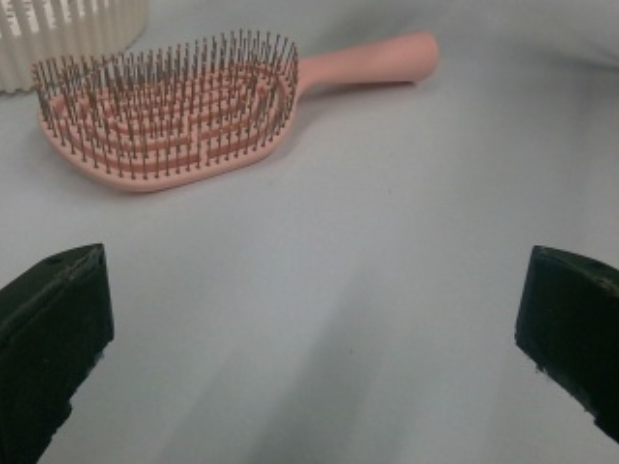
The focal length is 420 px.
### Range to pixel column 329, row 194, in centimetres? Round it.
20 centimetres.

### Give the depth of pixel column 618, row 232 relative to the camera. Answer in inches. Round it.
9 inches.

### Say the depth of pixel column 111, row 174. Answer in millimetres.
171 millimetres.

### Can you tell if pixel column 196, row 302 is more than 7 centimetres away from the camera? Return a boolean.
True

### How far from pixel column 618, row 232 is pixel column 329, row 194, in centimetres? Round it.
16 centimetres.

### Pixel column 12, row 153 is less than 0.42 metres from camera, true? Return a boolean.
True

